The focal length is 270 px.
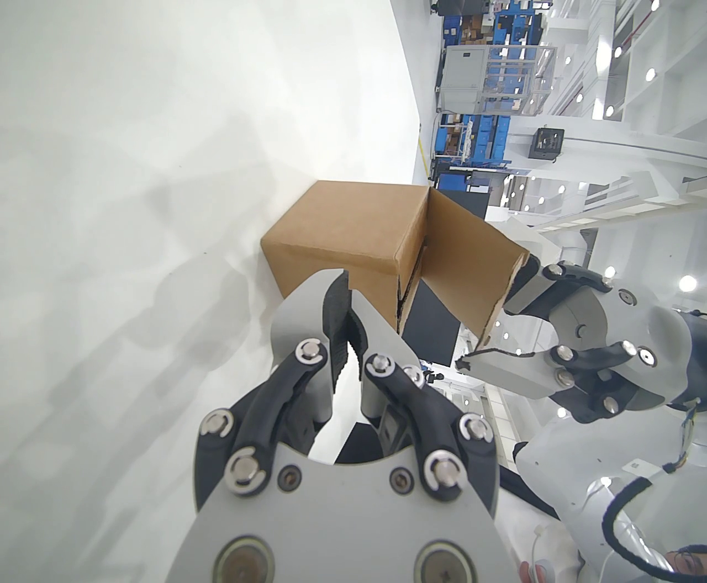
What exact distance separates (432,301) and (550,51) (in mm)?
6622

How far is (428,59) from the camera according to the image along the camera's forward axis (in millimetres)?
3818

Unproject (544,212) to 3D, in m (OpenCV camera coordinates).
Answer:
(6.216, -2.569, 7.957)

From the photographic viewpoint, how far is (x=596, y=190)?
7.036 m

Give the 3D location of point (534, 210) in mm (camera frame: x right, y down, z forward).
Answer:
(5906, -2648, 7960)

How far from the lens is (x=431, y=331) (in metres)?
1.167

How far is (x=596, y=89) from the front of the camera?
19.081ft

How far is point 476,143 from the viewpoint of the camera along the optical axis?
6.591 meters

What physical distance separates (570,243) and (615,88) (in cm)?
436.3

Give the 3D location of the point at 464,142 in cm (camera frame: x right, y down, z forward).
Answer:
(300.8, -384.3, 648.9)

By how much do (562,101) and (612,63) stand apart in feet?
4.280

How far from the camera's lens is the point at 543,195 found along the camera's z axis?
302.72 inches

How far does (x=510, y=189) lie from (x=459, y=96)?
3770 millimetres

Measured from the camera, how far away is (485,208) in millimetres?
1027

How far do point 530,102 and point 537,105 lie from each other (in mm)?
198

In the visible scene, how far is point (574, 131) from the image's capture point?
240.62 inches

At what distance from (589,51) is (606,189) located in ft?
11.389

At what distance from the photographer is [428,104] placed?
14.899 feet
